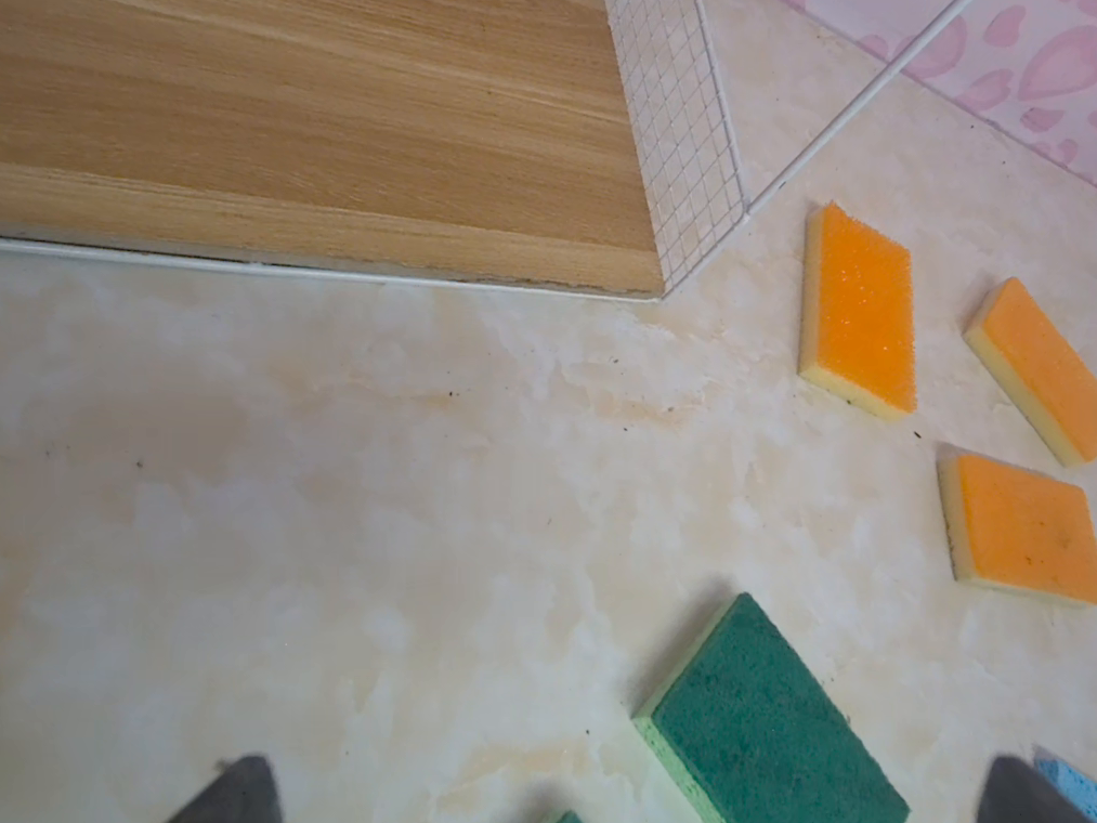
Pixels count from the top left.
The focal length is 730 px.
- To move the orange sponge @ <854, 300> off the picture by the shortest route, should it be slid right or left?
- right
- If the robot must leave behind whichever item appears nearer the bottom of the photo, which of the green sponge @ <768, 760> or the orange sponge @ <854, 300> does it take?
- the orange sponge
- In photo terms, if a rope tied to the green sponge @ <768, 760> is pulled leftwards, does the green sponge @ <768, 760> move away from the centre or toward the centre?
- toward the centre
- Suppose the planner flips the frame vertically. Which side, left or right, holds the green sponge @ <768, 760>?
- right
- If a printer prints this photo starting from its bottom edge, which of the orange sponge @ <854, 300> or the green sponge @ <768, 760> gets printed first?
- the green sponge
